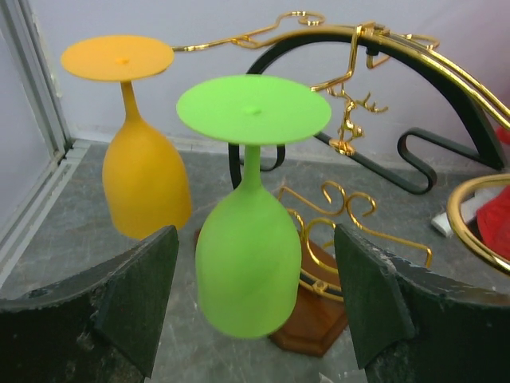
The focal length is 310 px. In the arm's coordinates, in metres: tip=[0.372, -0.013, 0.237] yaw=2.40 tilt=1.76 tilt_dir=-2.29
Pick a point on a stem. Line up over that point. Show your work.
Stem: at (252, 181)
Where the gripper would land: (242, 315)
Error right in the image: about -0.002 m
Error up in the image: about 0.036 m
Image right, in the arm's axes = (cos(yaw), sin(yaw)) = (cos(2.40), sin(2.40)) = (-0.737, 0.675)
Image up, in the arm's axes = (-sin(yaw), cos(yaw)) = (-0.675, -0.737)
Move = error right * image right + error up * image up = -0.002 * (-0.737, 0.675) + 0.036 * (-0.675, -0.737) = (-0.023, -0.028) m
Goal = tip + move = (0.372, -0.013) + (-0.023, -0.028) = (0.349, -0.041) m
Length of the move = sqrt((-0.023)^2 + (-0.028)^2) = 0.036 m
Lined up to begin with (within 0.02 m)? 0.036 >= 0.02, so no
